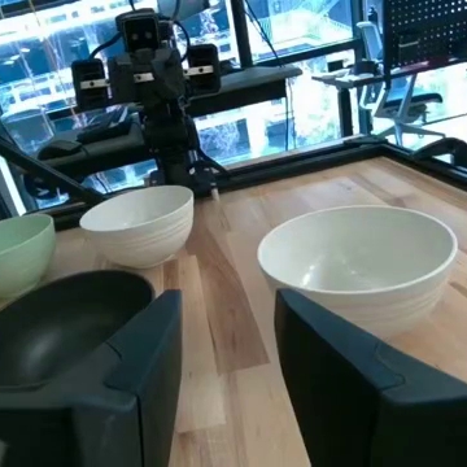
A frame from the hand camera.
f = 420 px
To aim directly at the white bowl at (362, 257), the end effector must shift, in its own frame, down.
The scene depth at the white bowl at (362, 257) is 40.5 cm.
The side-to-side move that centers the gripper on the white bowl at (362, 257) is 15.2 cm to the right.
